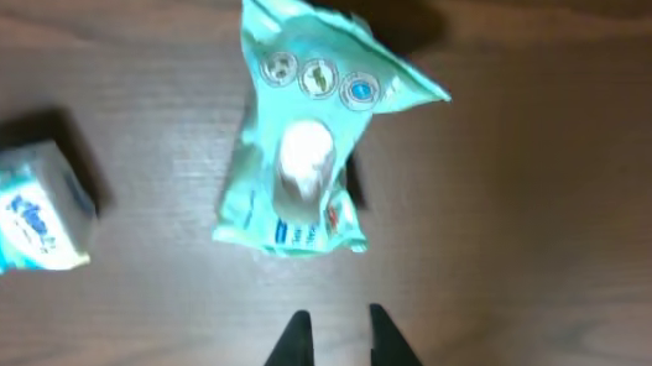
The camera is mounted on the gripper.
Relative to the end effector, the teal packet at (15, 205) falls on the left.
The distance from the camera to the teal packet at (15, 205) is 15.9 centimetres.
